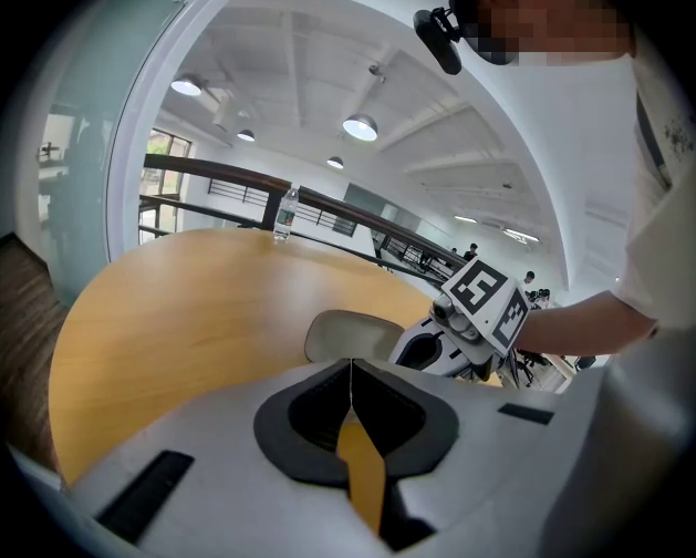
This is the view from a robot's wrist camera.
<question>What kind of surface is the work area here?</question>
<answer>It's a smooth, light wood-coloured table with a rounded edge.</answer>
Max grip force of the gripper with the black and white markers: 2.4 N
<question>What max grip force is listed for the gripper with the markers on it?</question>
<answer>Its max grip force is listed as 2.4 N.</answer>
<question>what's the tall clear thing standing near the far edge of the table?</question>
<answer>A plastic water bottle</answer>
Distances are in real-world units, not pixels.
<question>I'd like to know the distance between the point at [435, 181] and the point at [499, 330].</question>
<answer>642.6 cm.</answer>
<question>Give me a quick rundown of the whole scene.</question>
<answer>A gripper with dark jaws is in the foreground, over a table with a clear bottle and a pale grey-green item on it. On the right, a person in a light top has an arm out by a second gripper carrying black and white markers. Behind a railing there's a big white room with hanging lights and a few people in the distance.</answer>
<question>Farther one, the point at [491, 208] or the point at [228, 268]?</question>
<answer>The point at [491, 208].</answer>
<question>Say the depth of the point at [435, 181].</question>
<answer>478.3 cm.</answer>
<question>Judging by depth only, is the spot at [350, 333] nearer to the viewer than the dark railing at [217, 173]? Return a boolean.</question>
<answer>True</answer>
